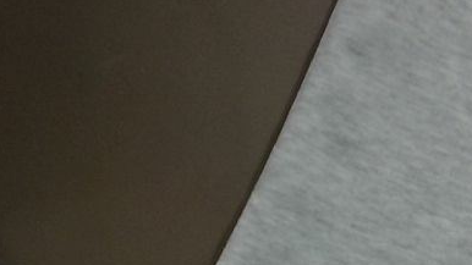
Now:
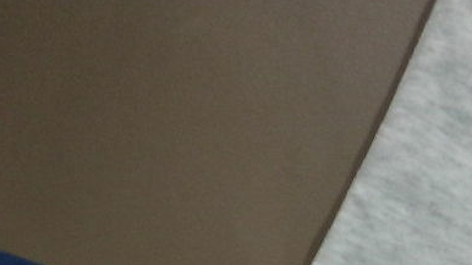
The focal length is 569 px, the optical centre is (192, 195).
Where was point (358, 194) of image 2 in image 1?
[254, 204]
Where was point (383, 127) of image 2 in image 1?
[275, 149]
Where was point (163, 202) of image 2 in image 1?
[90, 210]
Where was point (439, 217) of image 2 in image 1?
[322, 223]
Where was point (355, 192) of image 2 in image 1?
[251, 202]
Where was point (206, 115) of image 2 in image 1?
[127, 137]
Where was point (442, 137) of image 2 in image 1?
[324, 157]
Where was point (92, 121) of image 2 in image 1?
[29, 141]
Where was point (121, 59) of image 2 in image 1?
[55, 89]
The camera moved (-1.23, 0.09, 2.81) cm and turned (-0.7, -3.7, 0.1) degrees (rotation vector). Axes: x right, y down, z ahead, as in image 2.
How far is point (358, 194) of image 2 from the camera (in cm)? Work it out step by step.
In image 1: (254, 204)
Lens distortion: small
Without the rotation = (254, 204) rotated by (0.7, 3.7, -0.1) degrees = (291, 197)
Shift in x = 291 - 358 = -67 px
Pixels from centre = 291 - 192 = 99 px
Depth = (focal length * move right - pixels from centre * move ahead) / shift = (569 * (-1.23) - 99 * 2.81) / (-67) = (-699.87 - 278.19) / (-67) = -978.06 / (-67) = 14.6 cm
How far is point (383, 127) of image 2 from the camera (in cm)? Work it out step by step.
In image 1: (275, 149)
Lens distortion: small
Without the rotation = (275, 149) rotated by (0.7, 3.7, -0.1) degrees = (313, 141)
Shift in x = 313 - 383 = -70 px
Pixels from centre = 313 - 192 = 121 px
Depth = (focal length * move right - pixels from centre * move ahead) / shift = (569 * (-1.23) - 121 * 2.81) / (-70) = (-699.87 - 340.01) / (-70) = -1039.88 / (-70) = 14.9 cm
